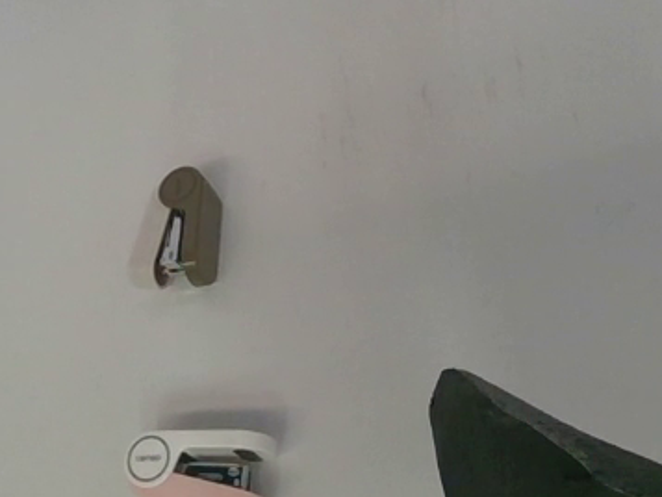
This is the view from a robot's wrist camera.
lens-to-surface at x=308, y=106 distance (mm): 456
the surface at x=216, y=138 z-depth (mm): 464
the surface at x=655, y=164 camera range (mm): 380
the surface at x=301, y=410 camera distance (mm): 361
dist the surface at x=555, y=25 to the surface at x=655, y=164 (mm): 100
further back: the surface at x=614, y=323 or the surface at x=171, y=151: surface at x=171, y=151
